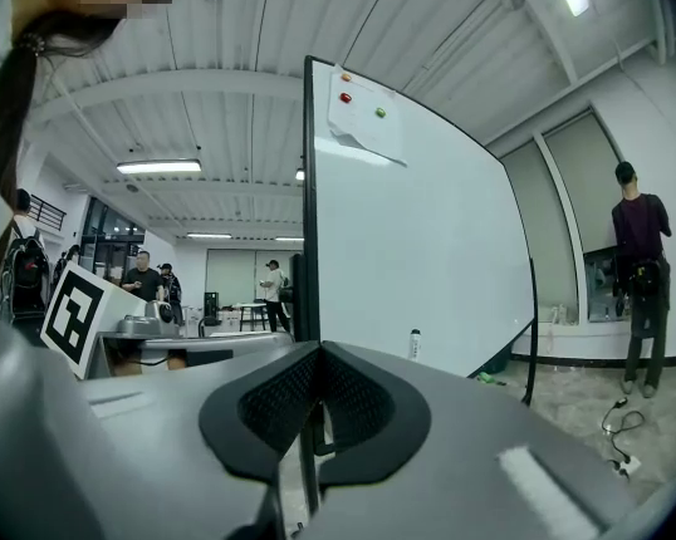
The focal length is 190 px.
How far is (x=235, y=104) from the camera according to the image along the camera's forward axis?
4.029 ft

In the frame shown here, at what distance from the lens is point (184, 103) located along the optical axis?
1032 millimetres

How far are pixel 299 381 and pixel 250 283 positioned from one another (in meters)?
4.401

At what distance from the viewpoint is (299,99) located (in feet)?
3.895

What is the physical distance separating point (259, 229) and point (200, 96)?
2973 mm

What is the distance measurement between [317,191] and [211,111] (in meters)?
2.023

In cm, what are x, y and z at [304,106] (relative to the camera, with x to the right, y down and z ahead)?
(-6.3, -32.7, 29.7)

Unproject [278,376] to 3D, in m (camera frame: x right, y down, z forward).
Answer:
(-0.025, 0.046, 0.075)

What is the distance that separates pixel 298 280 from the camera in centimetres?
25.2

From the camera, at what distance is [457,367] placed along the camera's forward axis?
40.0cm

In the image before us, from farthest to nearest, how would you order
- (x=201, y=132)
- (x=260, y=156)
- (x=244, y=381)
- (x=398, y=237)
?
1. (x=260, y=156)
2. (x=201, y=132)
3. (x=398, y=237)
4. (x=244, y=381)

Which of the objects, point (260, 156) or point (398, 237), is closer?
point (398, 237)

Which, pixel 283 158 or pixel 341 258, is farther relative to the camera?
pixel 283 158

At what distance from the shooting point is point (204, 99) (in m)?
1.076

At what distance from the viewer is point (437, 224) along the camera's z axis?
1.331ft

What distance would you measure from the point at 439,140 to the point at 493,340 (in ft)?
2.111

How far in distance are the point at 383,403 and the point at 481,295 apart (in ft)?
1.829

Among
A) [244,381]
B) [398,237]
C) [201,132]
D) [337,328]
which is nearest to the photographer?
[244,381]

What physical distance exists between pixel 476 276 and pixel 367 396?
0.536 m

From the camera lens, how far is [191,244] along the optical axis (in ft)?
12.217

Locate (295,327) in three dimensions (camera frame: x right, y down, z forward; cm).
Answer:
(-5.6, 7.8, 25.0)

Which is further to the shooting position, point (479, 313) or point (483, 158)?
point (483, 158)

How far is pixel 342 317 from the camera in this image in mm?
279
